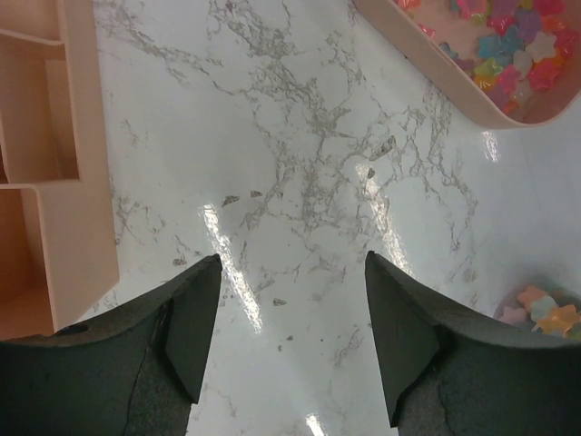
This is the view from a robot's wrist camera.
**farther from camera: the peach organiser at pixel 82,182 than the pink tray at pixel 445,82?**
no

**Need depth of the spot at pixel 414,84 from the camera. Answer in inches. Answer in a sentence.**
The depth of the spot at pixel 414,84 is 10.8 inches.

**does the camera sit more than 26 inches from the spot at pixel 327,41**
no

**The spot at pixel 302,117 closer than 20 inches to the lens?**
yes

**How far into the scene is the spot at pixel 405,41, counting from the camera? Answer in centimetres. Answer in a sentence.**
From the lens, the spot at pixel 405,41 is about 24.7 centimetres away.

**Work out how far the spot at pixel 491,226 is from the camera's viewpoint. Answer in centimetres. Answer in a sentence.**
The spot at pixel 491,226 sits 30.2 centimetres from the camera.

